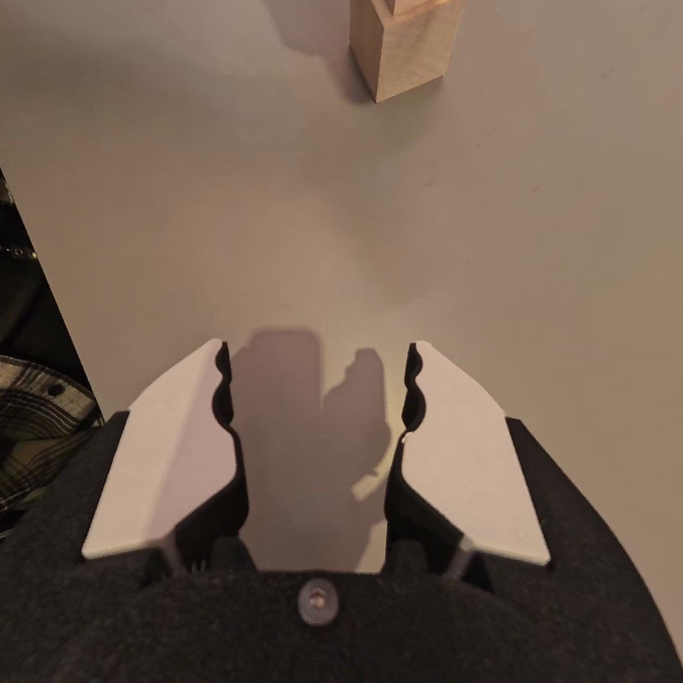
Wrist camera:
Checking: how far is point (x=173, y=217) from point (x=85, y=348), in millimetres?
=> About 112 mm.
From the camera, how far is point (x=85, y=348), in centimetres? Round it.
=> About 23 cm.
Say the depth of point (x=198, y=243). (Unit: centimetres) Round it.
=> About 24 cm.
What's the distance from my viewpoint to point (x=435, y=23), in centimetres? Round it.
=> About 22 cm.
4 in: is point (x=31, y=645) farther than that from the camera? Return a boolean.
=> False
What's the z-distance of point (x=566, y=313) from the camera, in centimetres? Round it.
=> About 23 cm.
